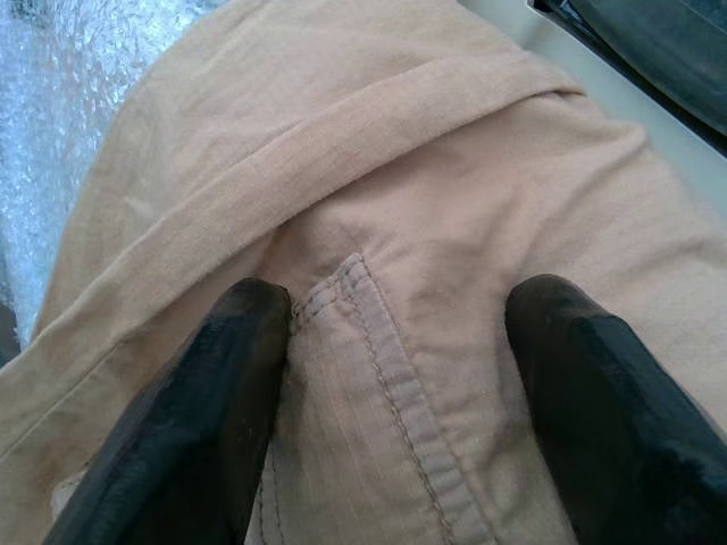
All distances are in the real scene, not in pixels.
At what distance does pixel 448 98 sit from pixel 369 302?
0.050 metres

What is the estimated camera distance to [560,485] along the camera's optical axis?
72mm

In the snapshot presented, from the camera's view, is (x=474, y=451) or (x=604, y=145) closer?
(x=474, y=451)

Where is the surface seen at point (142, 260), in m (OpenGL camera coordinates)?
(-0.048, 0.001, -0.099)

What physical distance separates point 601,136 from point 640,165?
12 millimetres

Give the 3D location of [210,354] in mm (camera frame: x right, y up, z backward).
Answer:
(-23, -14, -69)

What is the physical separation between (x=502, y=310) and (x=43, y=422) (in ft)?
0.340

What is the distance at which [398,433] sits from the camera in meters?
0.078

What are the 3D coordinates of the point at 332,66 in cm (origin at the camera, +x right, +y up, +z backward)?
(-0.8, 4.9, -11.4)

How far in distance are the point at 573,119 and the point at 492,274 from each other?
0.048m

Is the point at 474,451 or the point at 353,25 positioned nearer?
the point at 474,451

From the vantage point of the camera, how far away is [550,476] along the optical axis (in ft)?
0.253

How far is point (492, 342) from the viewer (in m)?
0.089

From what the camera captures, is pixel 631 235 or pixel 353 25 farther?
pixel 353 25

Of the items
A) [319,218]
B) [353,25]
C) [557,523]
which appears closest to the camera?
[557,523]

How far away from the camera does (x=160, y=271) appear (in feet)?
0.324

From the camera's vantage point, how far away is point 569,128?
0.113 meters

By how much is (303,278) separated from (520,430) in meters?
0.053

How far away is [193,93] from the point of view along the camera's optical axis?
12.5cm

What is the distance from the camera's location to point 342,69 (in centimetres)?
11.2

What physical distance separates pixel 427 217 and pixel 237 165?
43mm

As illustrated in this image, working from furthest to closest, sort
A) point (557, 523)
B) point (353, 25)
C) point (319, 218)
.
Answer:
point (353, 25)
point (319, 218)
point (557, 523)

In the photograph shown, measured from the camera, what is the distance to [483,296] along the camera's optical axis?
0.094 metres
